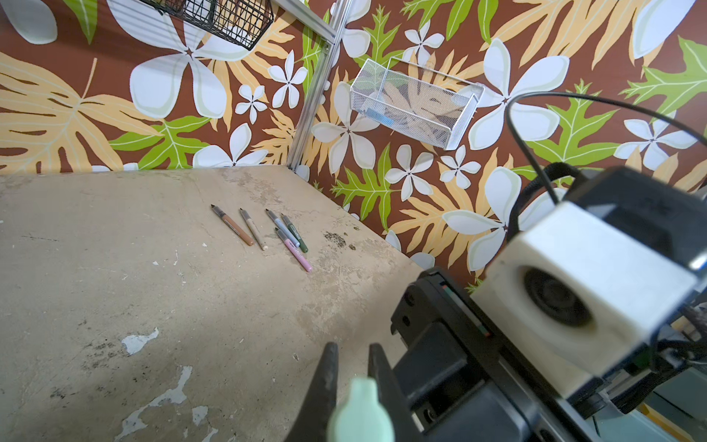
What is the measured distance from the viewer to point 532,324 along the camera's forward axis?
0.077 meters

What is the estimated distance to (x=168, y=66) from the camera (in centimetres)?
46.1

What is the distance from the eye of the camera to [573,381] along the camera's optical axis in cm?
9.4

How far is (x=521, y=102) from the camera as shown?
1.803 feet

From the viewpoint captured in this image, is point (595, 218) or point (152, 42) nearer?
point (595, 218)

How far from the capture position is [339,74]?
75.7cm

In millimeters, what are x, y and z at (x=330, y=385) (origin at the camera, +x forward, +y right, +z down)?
(71, -6, 45)

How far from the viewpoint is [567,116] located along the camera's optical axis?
515 mm

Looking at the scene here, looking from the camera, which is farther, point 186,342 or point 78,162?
point 78,162

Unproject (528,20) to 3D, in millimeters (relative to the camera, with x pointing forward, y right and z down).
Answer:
(518, 369, -388)

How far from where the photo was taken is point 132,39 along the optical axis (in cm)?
40.4

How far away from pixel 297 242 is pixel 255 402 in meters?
0.275

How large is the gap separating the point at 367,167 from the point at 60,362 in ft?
2.238

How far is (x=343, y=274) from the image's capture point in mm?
494

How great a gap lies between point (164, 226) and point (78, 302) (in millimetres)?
150

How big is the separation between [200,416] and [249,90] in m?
0.620

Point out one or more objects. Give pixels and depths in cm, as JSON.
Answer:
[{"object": "pale green pen", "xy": [362, 410], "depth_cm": 6.1}]

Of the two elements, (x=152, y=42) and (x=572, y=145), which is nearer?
(x=152, y=42)
